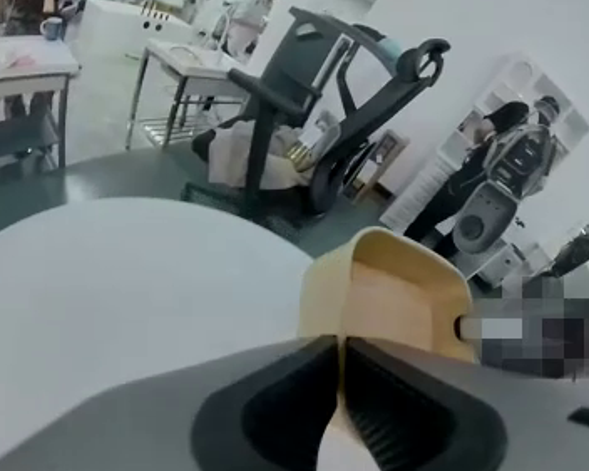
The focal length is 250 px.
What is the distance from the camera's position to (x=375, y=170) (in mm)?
1804

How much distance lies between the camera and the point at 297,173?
863 millimetres

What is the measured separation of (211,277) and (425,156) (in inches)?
93.39

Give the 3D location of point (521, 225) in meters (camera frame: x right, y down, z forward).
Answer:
(2.215, -0.073, 1.879)

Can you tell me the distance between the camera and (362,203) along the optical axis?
2147 millimetres

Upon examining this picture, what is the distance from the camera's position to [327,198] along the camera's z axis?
3.022 ft

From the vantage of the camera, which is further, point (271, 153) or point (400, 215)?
point (400, 215)

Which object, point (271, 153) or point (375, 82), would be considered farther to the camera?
point (375, 82)

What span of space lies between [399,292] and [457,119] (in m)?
2.39

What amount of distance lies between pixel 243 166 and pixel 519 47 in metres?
2.52

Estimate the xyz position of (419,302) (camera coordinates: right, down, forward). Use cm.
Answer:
(9.5, 5.4, 17.8)

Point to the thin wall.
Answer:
[328, 297]

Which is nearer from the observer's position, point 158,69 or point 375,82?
point 375,82

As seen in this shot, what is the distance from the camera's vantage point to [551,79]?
1.21 metres

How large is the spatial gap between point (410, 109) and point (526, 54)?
1176 millimetres

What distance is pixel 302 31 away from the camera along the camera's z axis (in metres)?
1.03

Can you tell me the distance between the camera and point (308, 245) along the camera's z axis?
145.2 cm

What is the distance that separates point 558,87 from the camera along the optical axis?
3.944ft
